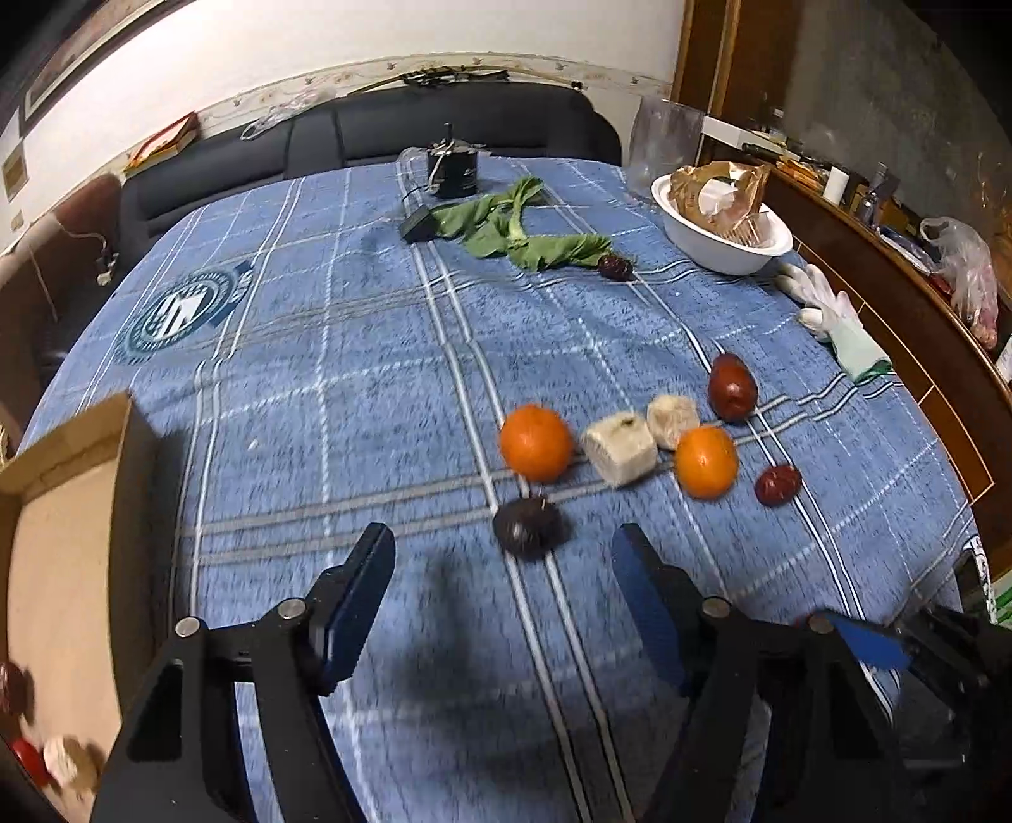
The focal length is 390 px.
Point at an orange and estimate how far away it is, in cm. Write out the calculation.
Pixel: (536, 441)
Edges: (501, 431), (571, 456)
Apparent size = √((571 − 501)² + (456 − 431)²) = 74 px
Real size ≈ 3.0 cm
Distance from the camera = focal length × real size ÷ apparent size = 390 × 3.0 ÷ 74 = 15.8 cm
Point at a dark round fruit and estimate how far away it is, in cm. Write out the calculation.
Pixel: (529, 527)
Edges: (499, 543), (560, 512)
Apparent size = √((560 − 499)² + (543 − 512)²) = 68 px
Real size ≈ 2.6 cm
Distance from the camera = focal length × real size ÷ apparent size = 390 × 2.6 ÷ 68 = 14.9 cm
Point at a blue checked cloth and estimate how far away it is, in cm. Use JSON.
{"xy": [349, 378], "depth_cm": 19.6}
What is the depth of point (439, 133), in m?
0.92
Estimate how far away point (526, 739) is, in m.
0.10
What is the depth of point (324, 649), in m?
0.06
